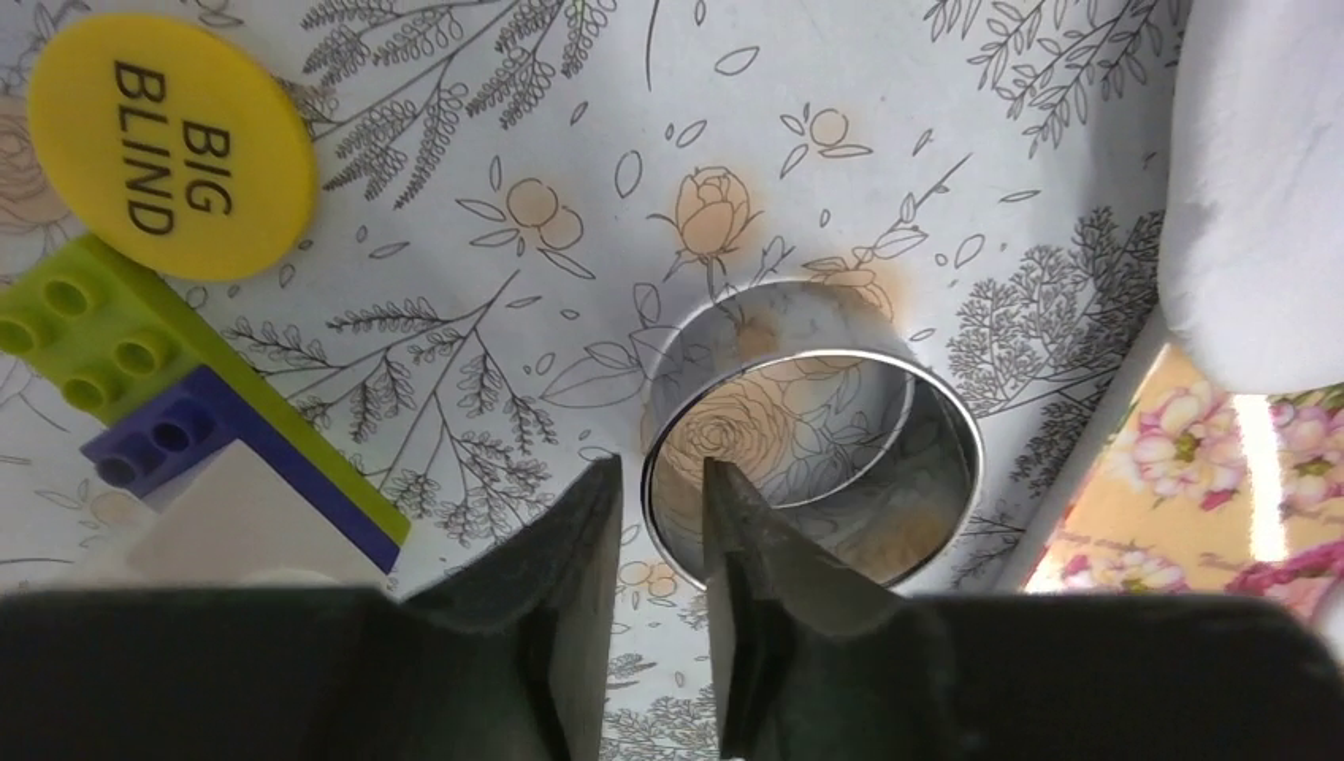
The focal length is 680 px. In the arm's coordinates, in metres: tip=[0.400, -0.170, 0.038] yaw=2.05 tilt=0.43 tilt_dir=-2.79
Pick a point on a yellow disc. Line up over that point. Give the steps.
Yellow disc: at (170, 135)
Going straight down, the gripper lands at: (665, 473)
Offset right in the picture ~ -0.095 m
Offset up in the picture ~ 0.069 m
Picture right, in the arm's axes = (cos(yaw), sin(yaw)) = (cos(2.05), sin(2.05)) = (-0.461, 0.887)
Picture up, in the arm's axes = (-sin(yaw), cos(yaw)) = (-0.887, -0.461)
Move = offset right * picture right + offset up * picture up = -0.095 * (-0.461, 0.887) + 0.069 * (-0.887, -0.461) = (-0.017, -0.116) m
New position = tip + move = (0.400, -0.170) + (-0.017, -0.116) = (0.383, -0.286) m
Distance to move = sqrt((-0.017)**2 + (-0.116)**2) = 0.117 m
Lined up to begin with (within 0.02 m)? 0.117 >= 0.02, so no
